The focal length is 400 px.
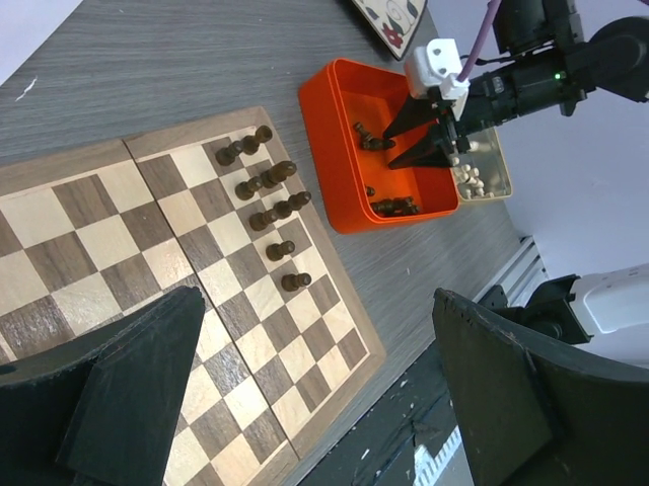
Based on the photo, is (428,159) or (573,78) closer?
(573,78)

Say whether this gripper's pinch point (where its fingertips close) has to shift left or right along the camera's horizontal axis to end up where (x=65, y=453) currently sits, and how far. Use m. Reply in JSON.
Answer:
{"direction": "left", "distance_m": 0.042}

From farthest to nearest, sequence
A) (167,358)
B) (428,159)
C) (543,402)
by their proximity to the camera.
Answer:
(428,159)
(167,358)
(543,402)

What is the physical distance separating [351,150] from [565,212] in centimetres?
54.5

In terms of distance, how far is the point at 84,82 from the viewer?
30.3cm

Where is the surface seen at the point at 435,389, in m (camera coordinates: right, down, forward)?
(0.137, 0.180, 0.493)

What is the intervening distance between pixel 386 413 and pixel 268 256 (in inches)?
8.92

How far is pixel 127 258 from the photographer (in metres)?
0.272

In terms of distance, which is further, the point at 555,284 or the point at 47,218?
the point at 555,284

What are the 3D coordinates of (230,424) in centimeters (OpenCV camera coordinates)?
(-7.0, 13.3, 29.3)

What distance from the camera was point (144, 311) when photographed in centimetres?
11.1

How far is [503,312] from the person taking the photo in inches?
21.98

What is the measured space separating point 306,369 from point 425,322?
219 millimetres

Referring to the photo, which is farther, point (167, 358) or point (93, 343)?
point (167, 358)

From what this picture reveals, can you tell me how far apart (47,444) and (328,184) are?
1.258 ft

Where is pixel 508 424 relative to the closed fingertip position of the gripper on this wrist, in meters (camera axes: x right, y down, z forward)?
(0.045, 0.023, -0.060)

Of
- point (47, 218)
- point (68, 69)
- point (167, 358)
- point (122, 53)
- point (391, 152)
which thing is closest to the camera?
point (167, 358)

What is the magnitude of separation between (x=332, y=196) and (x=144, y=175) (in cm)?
19.8

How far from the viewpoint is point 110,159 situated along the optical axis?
0.278 m

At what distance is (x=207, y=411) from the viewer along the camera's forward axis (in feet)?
0.932

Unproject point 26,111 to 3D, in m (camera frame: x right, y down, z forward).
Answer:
(-0.207, -0.093, 0.273)

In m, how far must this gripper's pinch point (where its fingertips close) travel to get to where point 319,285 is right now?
0.231

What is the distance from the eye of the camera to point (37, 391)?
6.2 centimetres

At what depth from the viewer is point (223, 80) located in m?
0.389

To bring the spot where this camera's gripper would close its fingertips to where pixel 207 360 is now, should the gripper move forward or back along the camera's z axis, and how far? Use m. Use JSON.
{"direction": "forward", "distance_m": 0.143}

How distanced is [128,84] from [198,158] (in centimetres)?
8.5

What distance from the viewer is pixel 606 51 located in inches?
13.44
